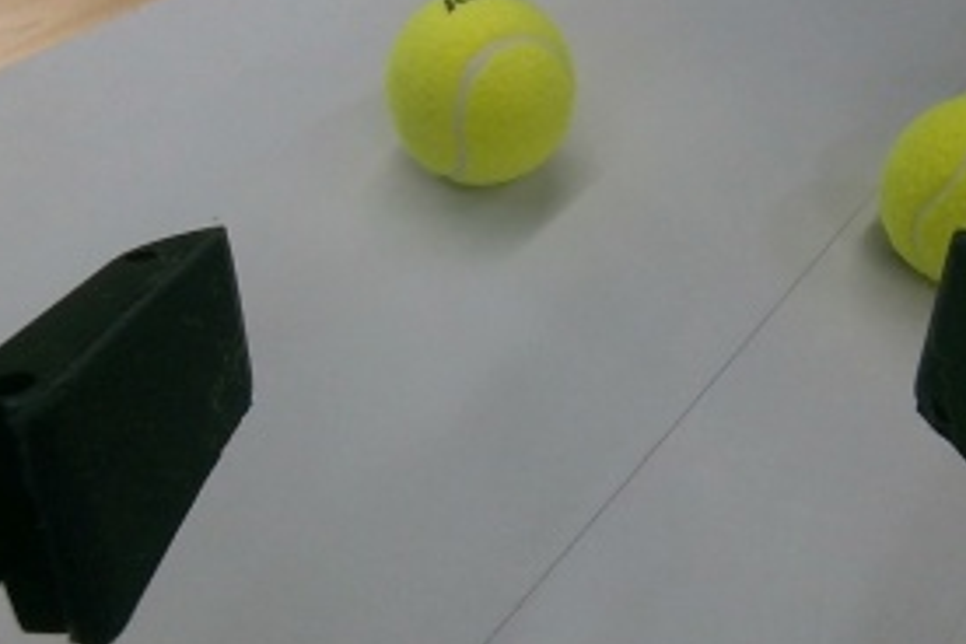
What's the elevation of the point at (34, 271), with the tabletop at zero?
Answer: about 0.0cm
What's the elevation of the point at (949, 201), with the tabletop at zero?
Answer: about 4.3cm
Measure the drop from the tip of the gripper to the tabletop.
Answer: about 11.9cm
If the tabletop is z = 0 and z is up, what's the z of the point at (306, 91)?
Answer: about 0.0cm
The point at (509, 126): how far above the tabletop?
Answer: about 4.1cm
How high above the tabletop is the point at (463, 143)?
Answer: about 3.5cm
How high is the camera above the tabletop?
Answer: about 20.4cm
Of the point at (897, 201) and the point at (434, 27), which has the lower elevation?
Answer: the point at (897, 201)
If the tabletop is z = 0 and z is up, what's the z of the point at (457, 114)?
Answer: about 4.4cm
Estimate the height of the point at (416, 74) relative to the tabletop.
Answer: about 5.0cm
